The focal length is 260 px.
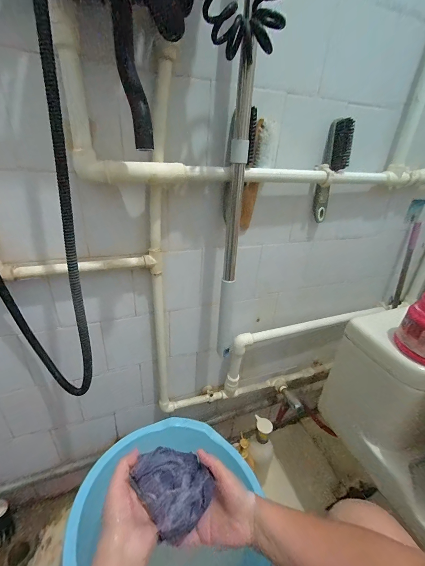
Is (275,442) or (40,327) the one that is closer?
(40,327)

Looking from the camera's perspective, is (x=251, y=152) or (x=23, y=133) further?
(x=251, y=152)

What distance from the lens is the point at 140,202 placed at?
46.8 cm

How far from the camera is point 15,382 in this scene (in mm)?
564

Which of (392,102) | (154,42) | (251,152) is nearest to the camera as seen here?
(154,42)

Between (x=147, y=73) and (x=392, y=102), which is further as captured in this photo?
(x=392, y=102)

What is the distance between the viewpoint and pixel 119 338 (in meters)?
0.601

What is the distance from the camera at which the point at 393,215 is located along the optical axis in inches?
29.29

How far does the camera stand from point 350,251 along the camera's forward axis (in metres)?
0.933

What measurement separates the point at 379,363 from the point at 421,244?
0.601 meters

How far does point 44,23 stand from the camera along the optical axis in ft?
0.874

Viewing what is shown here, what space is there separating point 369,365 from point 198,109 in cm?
58.4

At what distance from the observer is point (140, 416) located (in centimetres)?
75.0

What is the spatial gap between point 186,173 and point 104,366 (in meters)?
0.474

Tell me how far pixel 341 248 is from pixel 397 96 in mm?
481

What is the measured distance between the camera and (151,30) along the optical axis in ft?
1.143

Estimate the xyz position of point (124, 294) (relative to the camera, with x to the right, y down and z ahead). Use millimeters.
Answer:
(-189, 23, 554)

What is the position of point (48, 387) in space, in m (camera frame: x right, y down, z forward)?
(-0.374, 0.237, 0.596)

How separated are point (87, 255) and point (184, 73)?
0.348 m

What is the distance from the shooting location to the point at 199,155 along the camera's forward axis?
467mm

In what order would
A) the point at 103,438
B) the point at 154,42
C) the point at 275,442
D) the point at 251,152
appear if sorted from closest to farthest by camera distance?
the point at 154,42 < the point at 251,152 < the point at 103,438 < the point at 275,442

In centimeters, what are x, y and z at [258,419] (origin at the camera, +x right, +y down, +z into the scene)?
(13.3, 39.2, 76.4)

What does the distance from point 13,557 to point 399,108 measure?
1.445 metres
